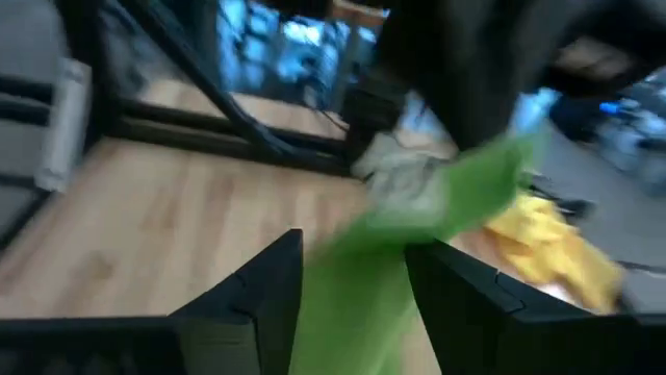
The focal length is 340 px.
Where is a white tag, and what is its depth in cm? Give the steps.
Position in the image: (68, 119)
Edge pixels: (52, 190), (80, 62)
Span in the image = sqrt((80 - 52)^2 + (190 - 62)^2) = 131 px
Real span ≈ 15.1 cm
Depth = focal length * real span / span in the image = 340 * 15.1 / 131 = 39.2 cm
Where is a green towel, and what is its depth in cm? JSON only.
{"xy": [361, 260], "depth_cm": 11.0}
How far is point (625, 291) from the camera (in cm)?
46.9
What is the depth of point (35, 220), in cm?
35.1
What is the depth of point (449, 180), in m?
0.10
